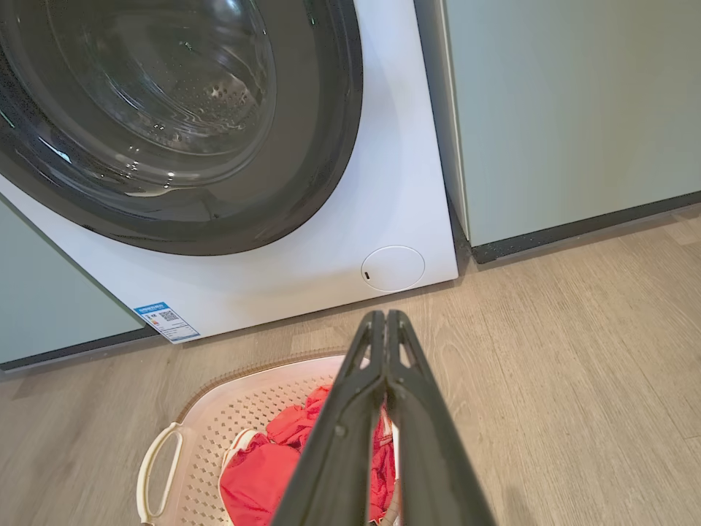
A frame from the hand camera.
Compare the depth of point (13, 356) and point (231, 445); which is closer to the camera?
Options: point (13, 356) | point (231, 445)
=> point (231, 445)
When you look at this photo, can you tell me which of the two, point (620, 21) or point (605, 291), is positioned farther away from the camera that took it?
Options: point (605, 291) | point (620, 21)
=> point (605, 291)
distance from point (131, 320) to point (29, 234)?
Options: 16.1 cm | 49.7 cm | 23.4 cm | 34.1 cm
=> 23.4 cm
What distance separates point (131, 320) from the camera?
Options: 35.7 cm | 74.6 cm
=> 74.6 cm
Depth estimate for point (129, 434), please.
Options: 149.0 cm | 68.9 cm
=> 68.9 cm
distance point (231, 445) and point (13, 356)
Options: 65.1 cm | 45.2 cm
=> 65.1 cm
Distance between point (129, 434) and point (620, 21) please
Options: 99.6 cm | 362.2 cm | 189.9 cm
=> 99.6 cm
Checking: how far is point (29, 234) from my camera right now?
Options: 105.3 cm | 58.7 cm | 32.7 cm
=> 58.7 cm
